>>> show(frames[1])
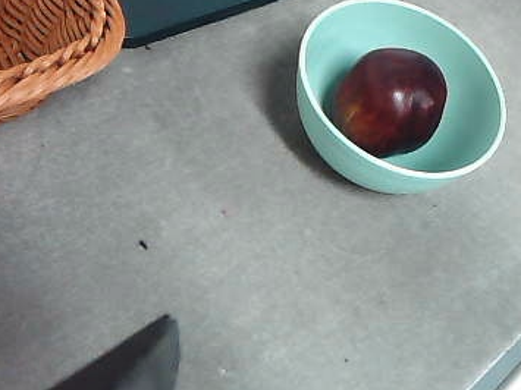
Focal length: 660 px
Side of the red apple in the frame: right.
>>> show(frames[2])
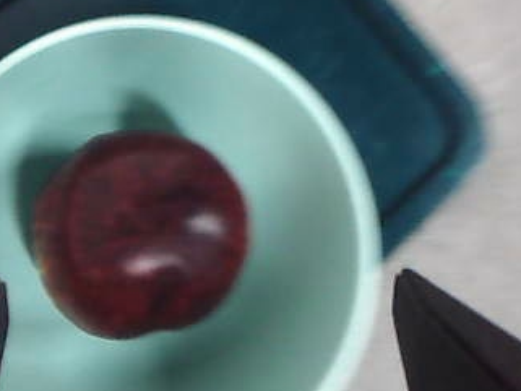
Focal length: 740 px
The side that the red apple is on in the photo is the left.
